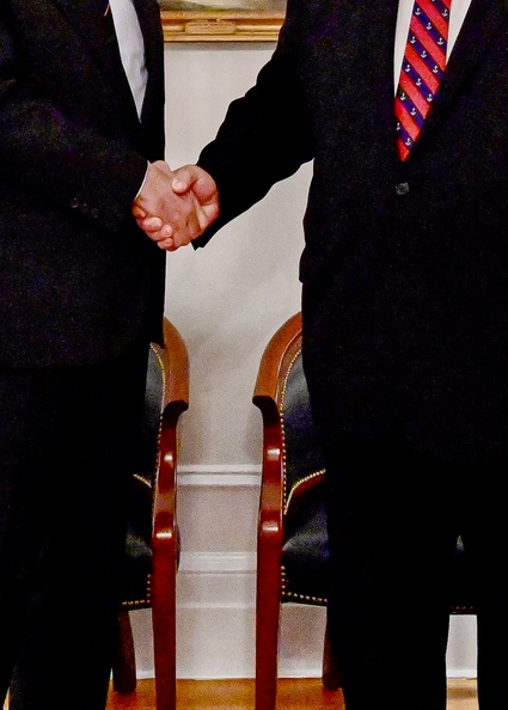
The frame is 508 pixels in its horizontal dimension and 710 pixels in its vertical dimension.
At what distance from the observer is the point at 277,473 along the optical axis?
3.30 meters

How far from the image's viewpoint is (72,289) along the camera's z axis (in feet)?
8.33

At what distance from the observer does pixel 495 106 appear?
2.51 m

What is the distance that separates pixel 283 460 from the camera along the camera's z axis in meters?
3.47

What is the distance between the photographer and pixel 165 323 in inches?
141

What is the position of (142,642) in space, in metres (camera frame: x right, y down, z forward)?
(-0.27, 0.70, 3.93)

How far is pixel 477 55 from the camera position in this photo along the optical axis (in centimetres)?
251

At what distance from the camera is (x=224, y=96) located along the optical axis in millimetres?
3656

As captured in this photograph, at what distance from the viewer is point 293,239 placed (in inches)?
147

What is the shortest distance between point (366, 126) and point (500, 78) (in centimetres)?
23

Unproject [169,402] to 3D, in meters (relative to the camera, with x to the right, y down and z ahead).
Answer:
(-0.18, 0.10, 3.30)

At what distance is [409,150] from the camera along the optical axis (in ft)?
8.39

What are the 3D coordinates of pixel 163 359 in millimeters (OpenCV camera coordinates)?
(-206, 8, 3568)
